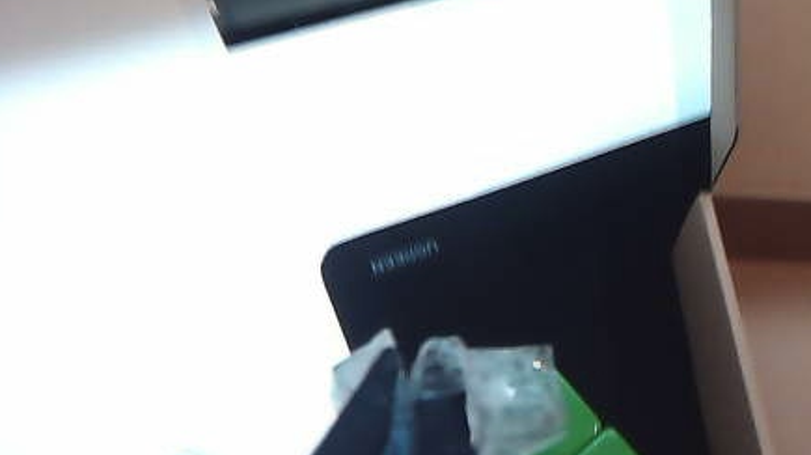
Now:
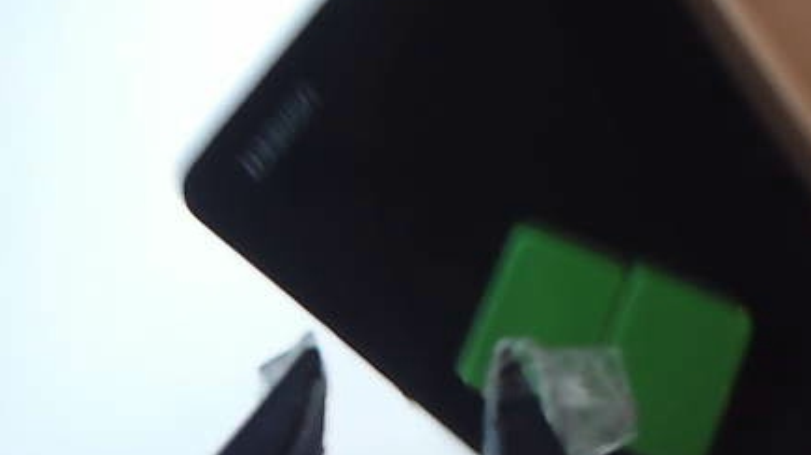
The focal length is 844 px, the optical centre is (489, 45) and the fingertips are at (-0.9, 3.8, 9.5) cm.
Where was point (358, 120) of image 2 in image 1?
[456, 276]
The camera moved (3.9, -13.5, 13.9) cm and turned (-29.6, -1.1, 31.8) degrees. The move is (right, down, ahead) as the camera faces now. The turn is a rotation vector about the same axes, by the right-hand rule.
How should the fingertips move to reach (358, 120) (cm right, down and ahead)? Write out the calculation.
In image 1: (456, 276)
Lens distortion: small
Corrected for the turn = (456, 276) rotated by (29.6, 1.1, -31.8) degrees = (478, -169)
Disparity in y = -169 - 120 = -289 px
Pixels from centre = -169 - 45 = -214 px
Depth = (focal length · move down - pixels from centre · move ahead) / disparity = (844 · (-13.5) - (-214) · 13.9) / (-289) = (-11394 - (-2974.6)) / (-289) = -8419.4 / (-289) = 29.1 cm
Right of the camera = (x - centre x) · depth / focal length = (358 - 489) · 29.1 / 844 = -4.5 cm
Down from the camera = (y - centre y) · depth / focal length = (120 - 45) · 29.1 / 844 = 2.6 cm
From the fingertips = (right, down, depth) - fingertips = (-4.5, 2.6, 29.1) - (-0.9, 3.8, 9.5) = (-3.6, -1.2, 19.6) cm
Between the fingers? no
